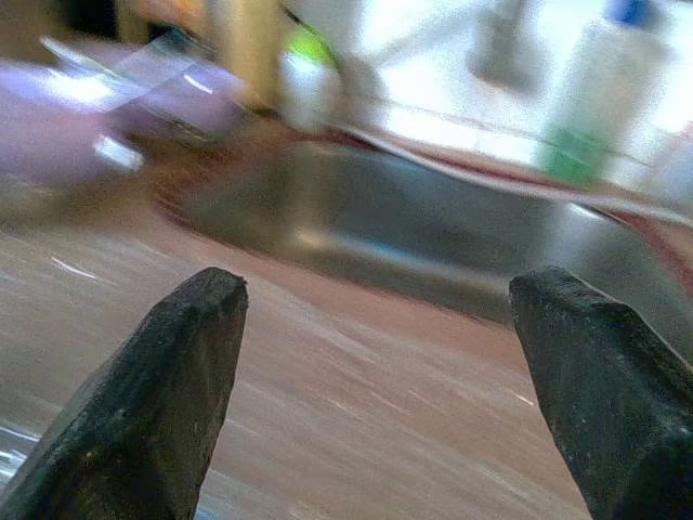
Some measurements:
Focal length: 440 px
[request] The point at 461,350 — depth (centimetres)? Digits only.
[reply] 21.1
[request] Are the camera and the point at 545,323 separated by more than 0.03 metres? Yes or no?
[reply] Yes.
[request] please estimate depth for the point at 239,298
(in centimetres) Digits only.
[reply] 9.5
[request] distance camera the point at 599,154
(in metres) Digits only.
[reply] 0.513
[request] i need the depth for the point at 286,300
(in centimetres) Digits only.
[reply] 22.4
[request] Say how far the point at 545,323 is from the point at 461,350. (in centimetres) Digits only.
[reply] 13.1
